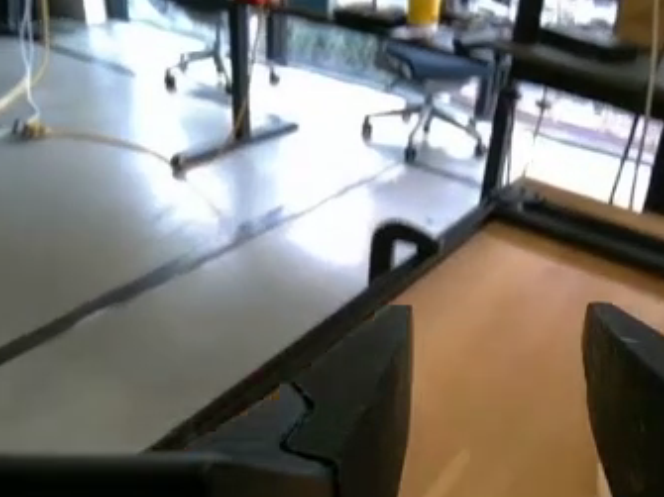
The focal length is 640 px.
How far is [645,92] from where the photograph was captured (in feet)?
3.027

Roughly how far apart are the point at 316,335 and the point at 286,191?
214.1cm

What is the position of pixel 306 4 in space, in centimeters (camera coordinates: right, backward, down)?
(-8.3, -223.5, -84.4)

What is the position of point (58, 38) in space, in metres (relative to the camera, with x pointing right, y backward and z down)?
(-1.693, -4.326, -1.330)

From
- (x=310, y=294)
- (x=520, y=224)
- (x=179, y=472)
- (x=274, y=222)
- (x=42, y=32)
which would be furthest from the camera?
(x=42, y=32)

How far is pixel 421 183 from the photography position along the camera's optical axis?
2827 mm

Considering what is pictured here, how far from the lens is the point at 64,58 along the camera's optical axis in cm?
402.9

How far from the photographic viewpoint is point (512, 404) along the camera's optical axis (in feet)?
1.668

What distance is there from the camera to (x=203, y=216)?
2.466 meters

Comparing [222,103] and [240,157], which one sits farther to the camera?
[222,103]

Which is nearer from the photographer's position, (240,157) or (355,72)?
(240,157)

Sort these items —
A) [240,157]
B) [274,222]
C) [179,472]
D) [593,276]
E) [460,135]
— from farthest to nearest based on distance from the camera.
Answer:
[460,135]
[240,157]
[274,222]
[593,276]
[179,472]

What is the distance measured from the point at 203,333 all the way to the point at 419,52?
169.2 centimetres

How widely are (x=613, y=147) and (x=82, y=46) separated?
328.8 cm

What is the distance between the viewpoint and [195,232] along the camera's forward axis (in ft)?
7.750

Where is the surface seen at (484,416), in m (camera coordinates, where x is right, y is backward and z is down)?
(0.121, -0.498, 0.133)

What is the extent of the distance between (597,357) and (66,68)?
4.173 m

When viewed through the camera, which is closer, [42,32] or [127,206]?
[127,206]

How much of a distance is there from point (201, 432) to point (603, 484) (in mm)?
286

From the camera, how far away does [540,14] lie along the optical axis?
3.376 ft

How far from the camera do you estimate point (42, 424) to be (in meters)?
1.600

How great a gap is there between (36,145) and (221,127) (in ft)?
2.528

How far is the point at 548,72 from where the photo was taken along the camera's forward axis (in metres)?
1.029
